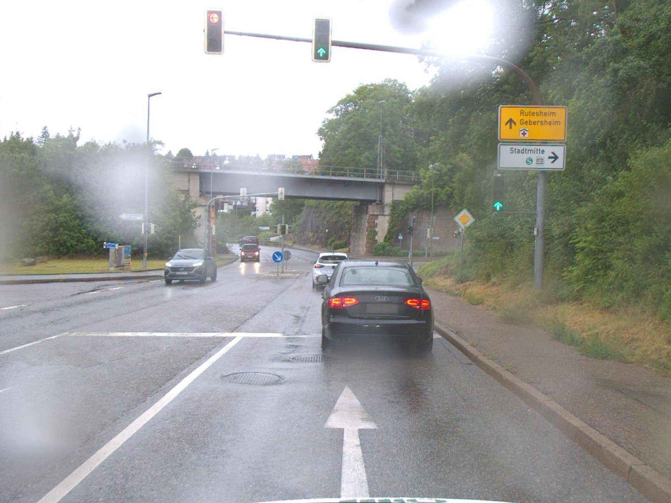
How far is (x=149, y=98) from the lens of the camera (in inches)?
1579

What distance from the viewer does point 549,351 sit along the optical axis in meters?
9.96

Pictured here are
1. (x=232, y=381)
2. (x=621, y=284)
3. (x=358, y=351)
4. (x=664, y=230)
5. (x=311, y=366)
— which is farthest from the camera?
(x=621, y=284)

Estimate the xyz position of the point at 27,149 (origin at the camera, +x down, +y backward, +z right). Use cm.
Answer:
(-882, -6198, -2772)

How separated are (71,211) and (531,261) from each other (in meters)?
45.4

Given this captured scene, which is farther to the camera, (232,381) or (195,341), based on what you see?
(195,341)

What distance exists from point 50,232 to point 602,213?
48.4 m

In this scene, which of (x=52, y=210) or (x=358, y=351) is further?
(x=52, y=210)

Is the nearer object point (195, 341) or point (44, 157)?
point (195, 341)

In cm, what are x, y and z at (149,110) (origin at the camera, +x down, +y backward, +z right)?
(-795, -4025, -1093)

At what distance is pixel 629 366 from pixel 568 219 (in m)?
7.89

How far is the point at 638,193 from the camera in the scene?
42.2 feet

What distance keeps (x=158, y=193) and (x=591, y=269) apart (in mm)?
50757

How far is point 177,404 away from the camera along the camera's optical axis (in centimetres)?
681

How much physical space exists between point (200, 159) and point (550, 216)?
186 ft

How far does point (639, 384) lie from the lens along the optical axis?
24.9 feet

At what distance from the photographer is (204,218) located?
235 ft

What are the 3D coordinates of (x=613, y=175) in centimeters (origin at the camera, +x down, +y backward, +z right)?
(-172, -1581, 658)

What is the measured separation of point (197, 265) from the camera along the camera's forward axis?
31.4 metres

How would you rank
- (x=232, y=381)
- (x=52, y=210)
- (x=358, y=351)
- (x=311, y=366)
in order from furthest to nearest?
(x=52, y=210), (x=358, y=351), (x=311, y=366), (x=232, y=381)

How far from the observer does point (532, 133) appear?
624 inches

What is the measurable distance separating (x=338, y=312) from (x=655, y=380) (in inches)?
166

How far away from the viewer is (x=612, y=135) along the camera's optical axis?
18026 mm
